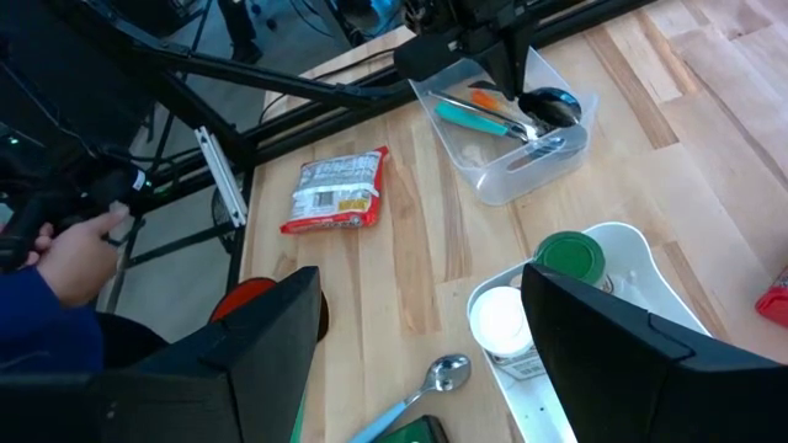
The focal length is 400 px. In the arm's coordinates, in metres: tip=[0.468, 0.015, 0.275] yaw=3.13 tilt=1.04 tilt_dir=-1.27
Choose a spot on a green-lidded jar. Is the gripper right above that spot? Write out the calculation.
Green-lidded jar: at (569, 257)
Where the gripper would land: (569, 419)
Gap right in the image ≈ 0.033 m
Gap up in the image ≈ 0.080 m
Image right, in the arm's axes = (cos(yaw), sin(yaw)) = (cos(3.13), sin(3.13)) = (-1.000, 0.012)
Image up, in the arm's axes = (-sin(yaw), cos(yaw)) = (-0.012, -1.000)
Move = gap right × image right + gap up × image up = 0.033 × (-1.000, 0.012) + 0.080 × (-0.012, -1.000) = (-0.034, -0.080) m
Goal = tip + move = (0.468, 0.015) + (-0.034, -0.080) = (0.434, -0.065) m
Distance to move = √((-0.034)² + (-0.080)²) = 0.087 m
Lined up (within 0.02 m)? 0.087 ≥ 0.02, so no
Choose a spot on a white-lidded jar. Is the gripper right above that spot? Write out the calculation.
White-lidded jar: at (504, 316)
Where the gripper would land: (569, 419)
Gap right in the image ≈ -0.015 m
Gap up in the image ≈ 0.048 m
Image right, in the arm's axes = (cos(yaw), sin(yaw)) = (cos(3.13), sin(3.13)) = (-1.000, 0.012)
Image up, in the arm's axes = (-sin(yaw), cos(yaw)) = (-0.012, -1.000)
Move = gap right × image right + gap up × image up = -0.015 × (-1.000, 0.012) + 0.048 × (-0.012, -1.000) = (0.014, -0.048) m
Goal = tip + move = (0.468, 0.015) + (0.014, -0.048) = (0.482, -0.033) m
Distance to move = √(0.014² + (-0.048)²) = 0.050 m
Lined up (within 0.02 m)? 0.050 ≥ 0.02, so no
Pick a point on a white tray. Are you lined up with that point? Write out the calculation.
White tray: at (640, 251)
Where the gripper would land: (569, 419)
Gap right in the image ≈ 0.080 m
Gap up in the image ≈ 0.096 m
Image right, in the arm's axes = (cos(yaw), sin(yaw)) = (cos(3.13), sin(3.13)) = (-1.000, 0.012)
Image up, in the arm's axes = (-sin(yaw), cos(yaw)) = (-0.012, -1.000)
Move = gap right × image right + gap up × image up = 0.080 × (-1.000, 0.012) + 0.096 × (-0.012, -1.000) = (-0.081, -0.095) m
Goal = tip + move = (0.468, 0.015) + (-0.081, -0.095) = (0.387, -0.080) m
Distance to move = √((-0.081)² + (-0.095)²) = 0.125 m
Lined up (within 0.02 m)? 0.125 ≥ 0.02, so no
